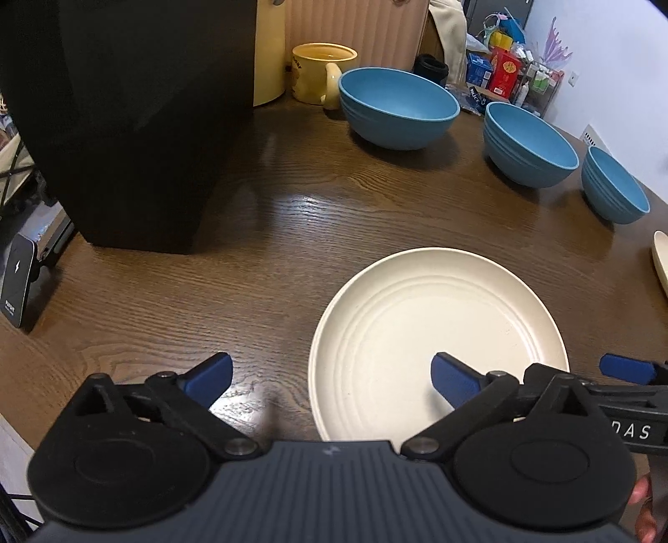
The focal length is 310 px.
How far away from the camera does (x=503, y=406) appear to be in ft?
0.254

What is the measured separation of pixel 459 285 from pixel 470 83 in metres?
1.922

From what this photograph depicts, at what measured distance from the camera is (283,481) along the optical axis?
0.162ft

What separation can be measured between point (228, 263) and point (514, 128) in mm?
438

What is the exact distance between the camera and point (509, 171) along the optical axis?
1.116ft

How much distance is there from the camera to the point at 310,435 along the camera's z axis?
19.5 cm

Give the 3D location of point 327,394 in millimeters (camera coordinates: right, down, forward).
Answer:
(-4, 73, 188)

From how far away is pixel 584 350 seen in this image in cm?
24.3

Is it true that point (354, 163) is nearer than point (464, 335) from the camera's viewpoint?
No

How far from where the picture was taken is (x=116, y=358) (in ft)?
0.670

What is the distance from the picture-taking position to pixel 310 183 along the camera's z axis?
1.051 feet

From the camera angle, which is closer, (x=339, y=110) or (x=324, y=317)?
(x=324, y=317)

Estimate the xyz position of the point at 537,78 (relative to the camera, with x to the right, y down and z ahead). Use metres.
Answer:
(1.259, -1.243, 1.325)

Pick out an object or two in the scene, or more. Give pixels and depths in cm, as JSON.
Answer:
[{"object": "cream plate", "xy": [434, 330], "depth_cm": 23.5}, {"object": "large black box", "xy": [117, 117], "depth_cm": 13.4}, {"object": "wooden table", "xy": [292, 234], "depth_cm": 28.2}, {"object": "yellow mug", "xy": [322, 77], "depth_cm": 36.9}]

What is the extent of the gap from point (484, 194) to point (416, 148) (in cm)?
10.2

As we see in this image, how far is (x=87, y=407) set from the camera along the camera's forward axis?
0.067 m

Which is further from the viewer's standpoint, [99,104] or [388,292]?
[388,292]

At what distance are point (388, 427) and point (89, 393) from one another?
0.585 feet
